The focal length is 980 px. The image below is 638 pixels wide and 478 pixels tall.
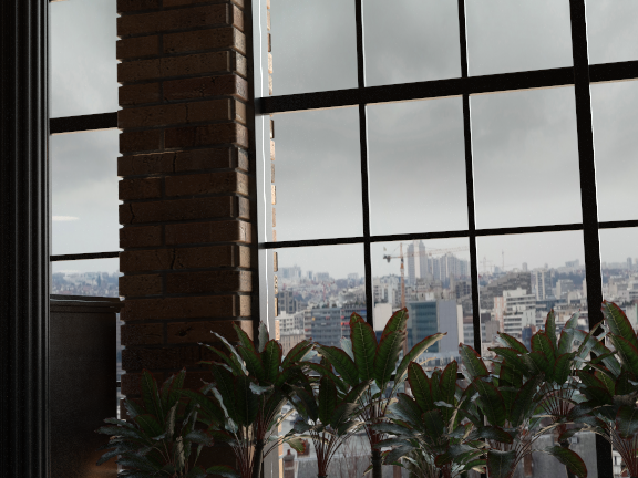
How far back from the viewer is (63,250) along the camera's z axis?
398cm

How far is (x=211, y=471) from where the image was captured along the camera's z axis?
3.24 metres

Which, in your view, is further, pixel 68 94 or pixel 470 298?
pixel 68 94

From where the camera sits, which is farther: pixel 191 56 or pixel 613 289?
pixel 191 56

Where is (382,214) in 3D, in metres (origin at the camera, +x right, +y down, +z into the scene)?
(0.23, -0.09, 3.60)

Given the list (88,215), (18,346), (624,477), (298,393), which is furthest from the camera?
(88,215)

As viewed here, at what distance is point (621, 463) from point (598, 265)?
676 millimetres

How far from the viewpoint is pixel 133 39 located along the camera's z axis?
373 cm

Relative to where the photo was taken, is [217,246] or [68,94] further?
[68,94]

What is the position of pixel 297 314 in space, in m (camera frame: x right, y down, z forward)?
(-0.08, 0.28, 3.67)

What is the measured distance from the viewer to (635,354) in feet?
9.06

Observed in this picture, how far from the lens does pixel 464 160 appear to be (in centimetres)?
353

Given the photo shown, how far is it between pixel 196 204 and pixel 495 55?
3.98ft

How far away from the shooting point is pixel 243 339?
3177 mm

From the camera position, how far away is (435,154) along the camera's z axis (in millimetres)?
3565

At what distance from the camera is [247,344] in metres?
3.18

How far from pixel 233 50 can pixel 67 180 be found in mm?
908

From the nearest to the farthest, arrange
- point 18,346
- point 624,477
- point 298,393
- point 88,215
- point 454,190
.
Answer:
1. point 18,346
2. point 298,393
3. point 624,477
4. point 454,190
5. point 88,215

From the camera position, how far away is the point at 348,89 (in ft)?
12.0

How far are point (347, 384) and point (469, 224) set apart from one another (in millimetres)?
725

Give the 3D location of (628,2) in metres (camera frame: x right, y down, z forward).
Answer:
(1.09, -0.83, 3.41)

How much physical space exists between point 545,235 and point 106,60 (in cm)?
188

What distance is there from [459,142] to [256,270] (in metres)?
0.88
